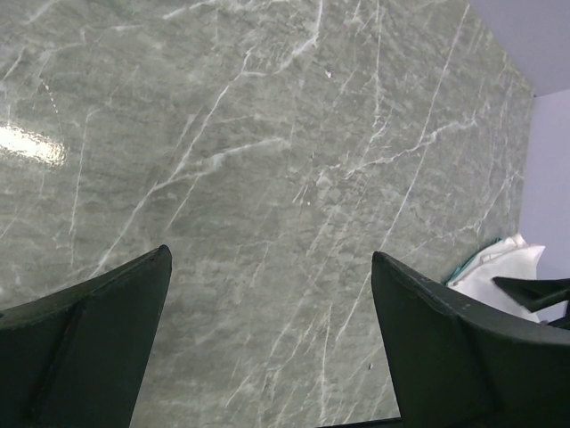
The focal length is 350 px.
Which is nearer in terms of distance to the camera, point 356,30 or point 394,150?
point 356,30

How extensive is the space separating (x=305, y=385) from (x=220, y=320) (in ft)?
0.475

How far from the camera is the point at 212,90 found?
0.330 meters

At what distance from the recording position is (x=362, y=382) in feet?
1.514

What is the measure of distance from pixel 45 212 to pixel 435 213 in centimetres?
51.8

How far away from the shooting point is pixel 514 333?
63mm

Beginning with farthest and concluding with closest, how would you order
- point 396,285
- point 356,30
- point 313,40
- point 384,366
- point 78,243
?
point 384,366
point 356,30
point 313,40
point 78,243
point 396,285

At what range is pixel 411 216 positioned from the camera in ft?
1.706

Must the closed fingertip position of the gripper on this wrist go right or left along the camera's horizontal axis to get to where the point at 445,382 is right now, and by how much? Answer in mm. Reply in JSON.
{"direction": "right", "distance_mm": 43}

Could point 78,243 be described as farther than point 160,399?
No

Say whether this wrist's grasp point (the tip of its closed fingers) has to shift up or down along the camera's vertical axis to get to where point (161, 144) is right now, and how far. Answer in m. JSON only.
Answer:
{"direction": "up", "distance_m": 0.081}

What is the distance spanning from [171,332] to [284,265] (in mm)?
134

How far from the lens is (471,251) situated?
2.069 ft

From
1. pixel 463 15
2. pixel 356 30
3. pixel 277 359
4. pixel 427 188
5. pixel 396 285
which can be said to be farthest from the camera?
pixel 463 15

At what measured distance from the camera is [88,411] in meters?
0.089

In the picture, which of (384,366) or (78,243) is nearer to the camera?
(78,243)

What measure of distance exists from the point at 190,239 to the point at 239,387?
16.1 cm

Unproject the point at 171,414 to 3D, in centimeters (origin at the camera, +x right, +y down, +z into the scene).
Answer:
(-10.1, 17.8, 31.2)

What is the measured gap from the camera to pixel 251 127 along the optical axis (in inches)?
14.00

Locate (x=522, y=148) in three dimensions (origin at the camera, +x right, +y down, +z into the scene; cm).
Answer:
(52.7, -15.0, 76.1)

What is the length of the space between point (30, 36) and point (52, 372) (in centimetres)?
27.1

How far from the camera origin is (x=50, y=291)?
0.841 ft

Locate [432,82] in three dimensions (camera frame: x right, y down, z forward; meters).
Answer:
(0.236, -0.212, 0.549)

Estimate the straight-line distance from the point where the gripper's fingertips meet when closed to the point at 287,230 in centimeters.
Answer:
23.5

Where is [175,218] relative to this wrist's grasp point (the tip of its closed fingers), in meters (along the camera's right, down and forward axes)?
(-0.090, -0.016, 0.162)

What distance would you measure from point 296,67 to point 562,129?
713mm

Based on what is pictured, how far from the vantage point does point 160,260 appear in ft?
0.455
